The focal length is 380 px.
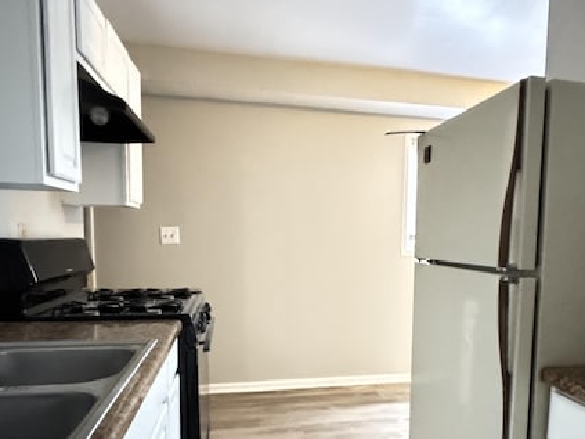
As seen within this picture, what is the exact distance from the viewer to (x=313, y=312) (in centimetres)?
315

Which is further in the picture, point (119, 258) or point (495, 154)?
point (119, 258)

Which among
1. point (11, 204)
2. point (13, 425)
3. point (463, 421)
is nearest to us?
point (13, 425)

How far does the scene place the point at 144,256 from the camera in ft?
10.0

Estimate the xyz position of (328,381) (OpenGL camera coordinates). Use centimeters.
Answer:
(32, -133, -317)

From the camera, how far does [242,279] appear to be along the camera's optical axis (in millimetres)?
3099

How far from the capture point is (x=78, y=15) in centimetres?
142

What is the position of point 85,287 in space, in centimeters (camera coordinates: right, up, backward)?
(-112, -37, -234)

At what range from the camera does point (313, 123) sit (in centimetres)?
307

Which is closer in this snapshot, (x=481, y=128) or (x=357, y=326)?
(x=481, y=128)

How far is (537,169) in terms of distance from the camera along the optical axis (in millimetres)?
941

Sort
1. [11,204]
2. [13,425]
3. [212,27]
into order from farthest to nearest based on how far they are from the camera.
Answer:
1. [212,27]
2. [11,204]
3. [13,425]

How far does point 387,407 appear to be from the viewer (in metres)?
2.76

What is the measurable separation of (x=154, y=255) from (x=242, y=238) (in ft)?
2.12

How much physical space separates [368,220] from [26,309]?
2239 mm

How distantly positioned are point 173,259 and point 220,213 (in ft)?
1.58

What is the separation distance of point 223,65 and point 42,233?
1463 millimetres

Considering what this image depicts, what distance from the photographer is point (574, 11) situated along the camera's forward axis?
4.84ft

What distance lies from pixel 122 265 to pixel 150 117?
1106 millimetres

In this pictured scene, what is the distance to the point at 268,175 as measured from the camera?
308 cm

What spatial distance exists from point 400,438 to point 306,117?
237 centimetres

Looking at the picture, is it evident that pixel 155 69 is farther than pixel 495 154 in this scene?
Yes

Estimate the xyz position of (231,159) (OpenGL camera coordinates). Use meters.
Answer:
(-0.44, 0.46, -3.05)
